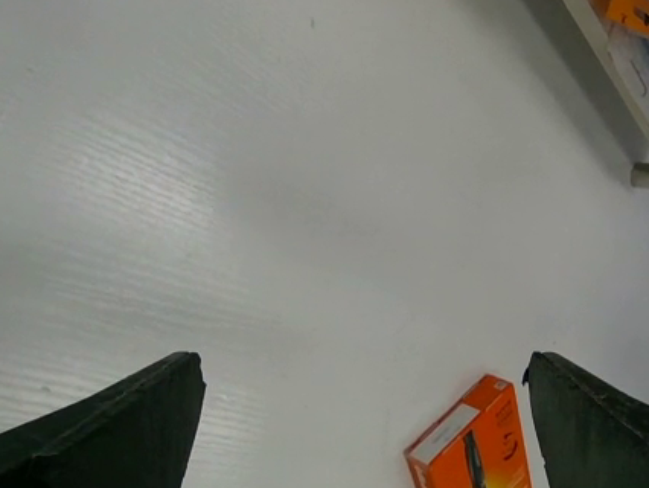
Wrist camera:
Q1. Relative to the hand, does the orange box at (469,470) fall on the left or right?
1: right
2: left
A1. 1

Q2. How far forward, along the gripper's axis, is the orange box from the tips of the jaws?
1: 9.2 cm
2: 80.3 cm
3: 39.0 cm
4: 19.0 cm
A2. 1

